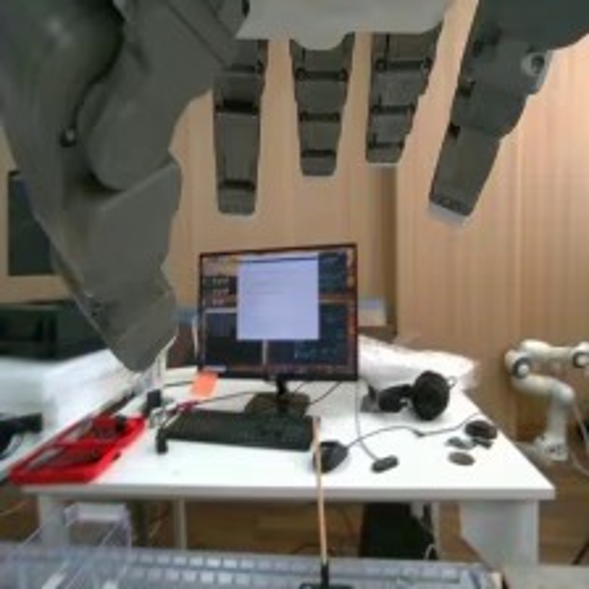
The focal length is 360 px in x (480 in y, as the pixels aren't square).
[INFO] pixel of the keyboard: (x=237, y=429)
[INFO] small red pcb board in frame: no
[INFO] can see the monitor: yes
